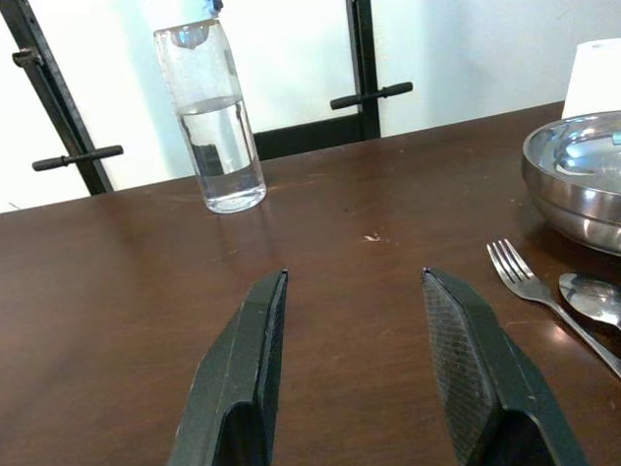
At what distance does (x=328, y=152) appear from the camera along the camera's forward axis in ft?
1.795

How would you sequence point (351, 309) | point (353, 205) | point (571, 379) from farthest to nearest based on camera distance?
point (353, 205)
point (351, 309)
point (571, 379)

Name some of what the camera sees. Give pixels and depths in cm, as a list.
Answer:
- spoon (592,298): 23.8 cm

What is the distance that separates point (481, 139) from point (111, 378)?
46.3 cm

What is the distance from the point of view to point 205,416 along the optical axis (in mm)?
66

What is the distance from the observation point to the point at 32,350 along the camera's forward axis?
11.94 inches

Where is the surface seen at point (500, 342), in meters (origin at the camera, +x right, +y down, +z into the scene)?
(0.036, 0.021, 0.076)

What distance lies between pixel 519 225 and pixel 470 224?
1.45 inches

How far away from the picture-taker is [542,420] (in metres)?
0.064

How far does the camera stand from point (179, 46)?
1.123 ft

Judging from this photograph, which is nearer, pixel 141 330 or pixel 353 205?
pixel 141 330

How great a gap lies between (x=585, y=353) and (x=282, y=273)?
0.199 m

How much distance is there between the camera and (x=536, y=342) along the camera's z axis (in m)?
0.226

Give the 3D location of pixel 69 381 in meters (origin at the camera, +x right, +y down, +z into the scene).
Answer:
(-0.161, 0.099, 0.268)

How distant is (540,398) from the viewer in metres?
0.067

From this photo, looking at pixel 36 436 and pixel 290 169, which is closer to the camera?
pixel 36 436

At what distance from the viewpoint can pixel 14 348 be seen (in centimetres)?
30.7

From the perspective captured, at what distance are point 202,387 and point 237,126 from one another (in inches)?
14.28
